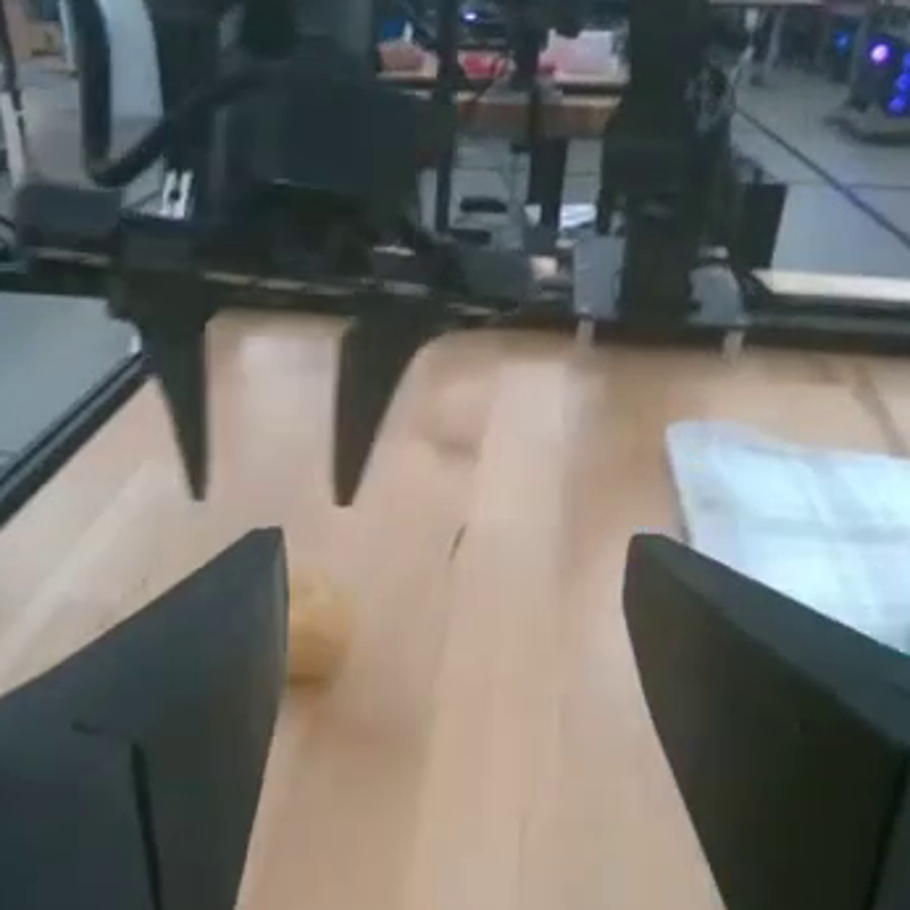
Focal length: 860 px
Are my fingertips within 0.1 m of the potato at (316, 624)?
No.

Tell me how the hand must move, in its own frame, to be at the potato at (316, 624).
Left by 0.032 m / down by 0.125 m / forward by 0.188 m.

